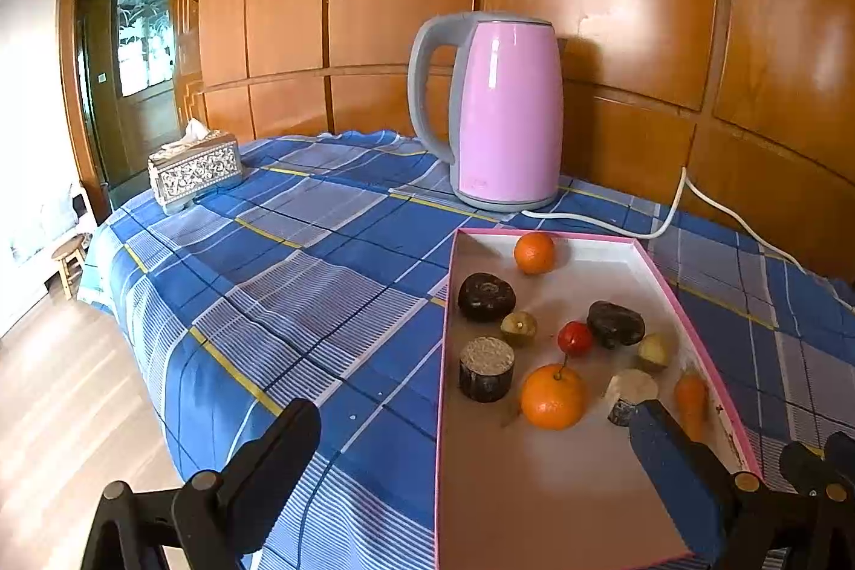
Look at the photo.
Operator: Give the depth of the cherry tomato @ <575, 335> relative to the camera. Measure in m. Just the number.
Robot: 0.256
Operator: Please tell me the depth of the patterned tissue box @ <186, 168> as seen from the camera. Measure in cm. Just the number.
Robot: 45.6
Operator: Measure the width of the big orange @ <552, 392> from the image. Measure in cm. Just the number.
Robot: 3.9
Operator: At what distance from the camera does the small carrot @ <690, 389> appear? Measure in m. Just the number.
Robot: 0.221
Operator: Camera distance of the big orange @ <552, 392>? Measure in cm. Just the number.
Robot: 20.4
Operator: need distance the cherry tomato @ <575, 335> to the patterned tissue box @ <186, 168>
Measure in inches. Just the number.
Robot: 24.8
